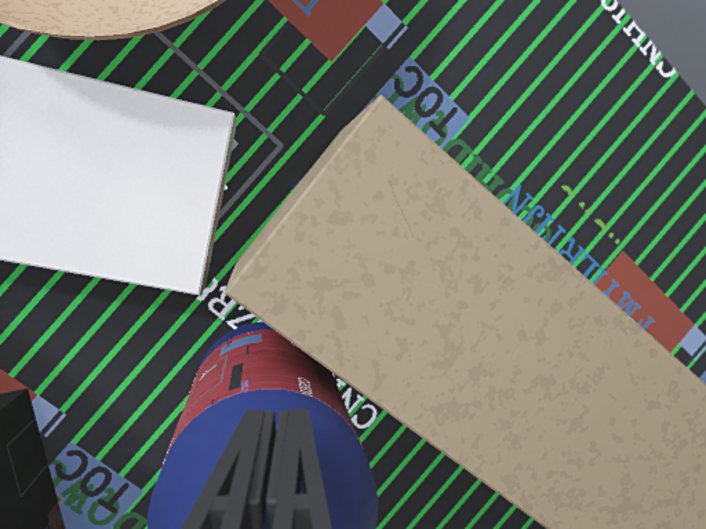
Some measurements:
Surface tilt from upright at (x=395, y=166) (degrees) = 90
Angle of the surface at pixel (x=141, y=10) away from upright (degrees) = 45
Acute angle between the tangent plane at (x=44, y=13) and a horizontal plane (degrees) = 51
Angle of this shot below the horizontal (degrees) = 78
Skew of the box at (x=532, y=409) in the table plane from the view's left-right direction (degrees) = 39
